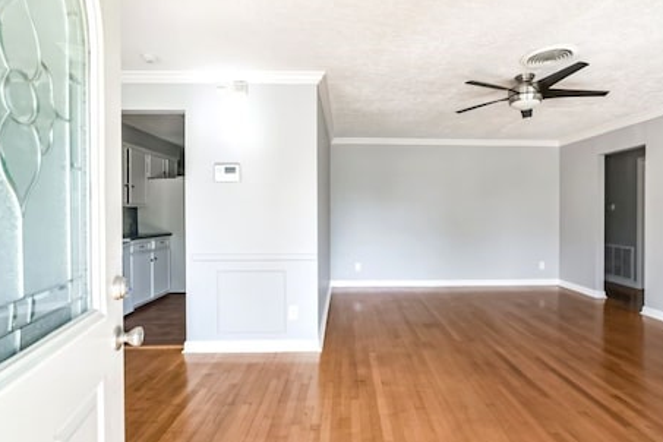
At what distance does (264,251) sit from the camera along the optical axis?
3.32m

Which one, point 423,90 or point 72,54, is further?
point 423,90

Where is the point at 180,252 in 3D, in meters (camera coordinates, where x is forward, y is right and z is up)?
(5.82, -2.24, -0.46)

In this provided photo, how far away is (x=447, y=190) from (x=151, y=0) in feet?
15.8

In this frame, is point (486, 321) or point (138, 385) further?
point (486, 321)

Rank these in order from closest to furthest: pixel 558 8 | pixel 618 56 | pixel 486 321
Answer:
pixel 558 8, pixel 618 56, pixel 486 321

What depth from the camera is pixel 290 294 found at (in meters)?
3.33

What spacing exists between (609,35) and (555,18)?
52 cm

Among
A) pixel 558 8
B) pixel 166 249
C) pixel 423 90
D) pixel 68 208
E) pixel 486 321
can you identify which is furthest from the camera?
pixel 166 249

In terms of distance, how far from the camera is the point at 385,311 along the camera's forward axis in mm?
4626

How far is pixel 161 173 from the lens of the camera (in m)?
5.83

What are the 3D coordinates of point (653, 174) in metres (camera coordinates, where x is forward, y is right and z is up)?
(3.96, 3.68, 0.53)

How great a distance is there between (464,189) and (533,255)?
5.12 feet

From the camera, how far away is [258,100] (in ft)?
10.6

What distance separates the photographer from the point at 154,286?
523cm

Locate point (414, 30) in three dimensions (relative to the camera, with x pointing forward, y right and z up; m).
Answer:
(2.29, 0.54, 1.22)

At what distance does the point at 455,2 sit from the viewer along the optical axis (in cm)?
197

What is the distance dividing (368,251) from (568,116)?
131 inches

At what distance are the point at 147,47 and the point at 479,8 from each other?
230 cm

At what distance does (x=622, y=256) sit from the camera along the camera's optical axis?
5.91m

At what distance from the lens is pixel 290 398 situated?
2532mm

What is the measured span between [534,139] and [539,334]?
136 inches

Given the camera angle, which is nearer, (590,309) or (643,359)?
(643,359)
